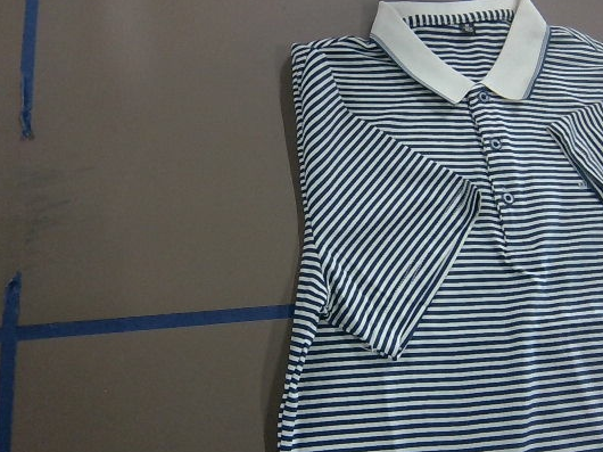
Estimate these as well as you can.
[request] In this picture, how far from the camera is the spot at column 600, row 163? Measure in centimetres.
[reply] around 48.0 cm
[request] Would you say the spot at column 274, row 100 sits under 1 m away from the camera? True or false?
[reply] true
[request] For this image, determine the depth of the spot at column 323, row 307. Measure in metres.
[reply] around 0.393 m
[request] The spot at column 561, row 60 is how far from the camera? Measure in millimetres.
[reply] around 515 mm
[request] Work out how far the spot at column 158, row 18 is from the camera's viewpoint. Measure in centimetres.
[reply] around 45.8 cm
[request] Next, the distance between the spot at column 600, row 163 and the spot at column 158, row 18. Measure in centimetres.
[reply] around 41.7 cm
